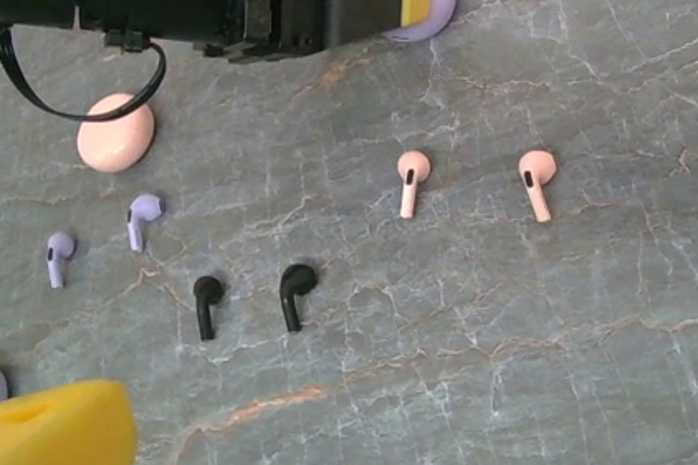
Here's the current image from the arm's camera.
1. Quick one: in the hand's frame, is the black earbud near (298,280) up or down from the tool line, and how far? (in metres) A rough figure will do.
0.11 metres down.
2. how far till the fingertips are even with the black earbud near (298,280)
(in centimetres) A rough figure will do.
19 centimetres.
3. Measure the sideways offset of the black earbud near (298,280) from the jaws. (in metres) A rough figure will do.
0.07 metres to the left.
